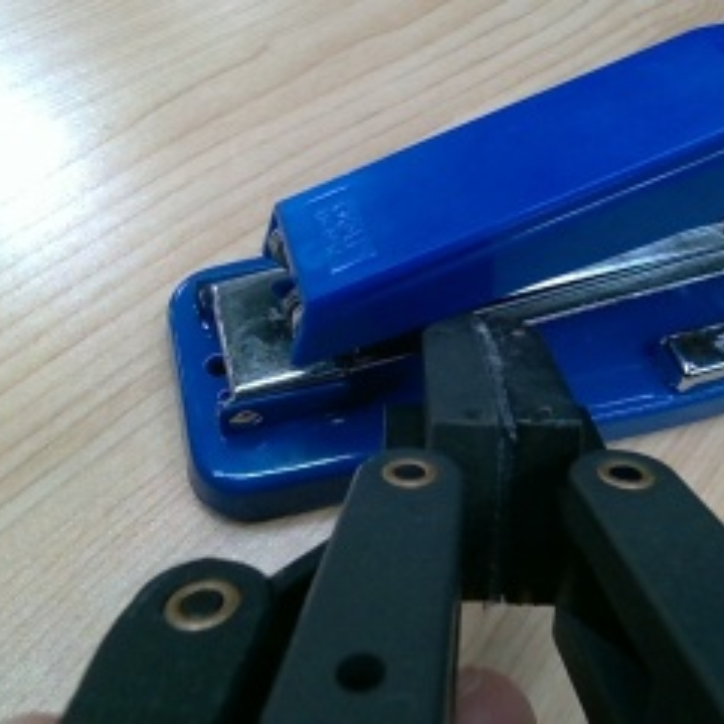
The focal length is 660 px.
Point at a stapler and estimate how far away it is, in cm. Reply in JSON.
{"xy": [598, 218], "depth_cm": 9.3}
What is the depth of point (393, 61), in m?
0.189
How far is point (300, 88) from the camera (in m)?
0.178
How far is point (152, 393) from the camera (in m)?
0.121
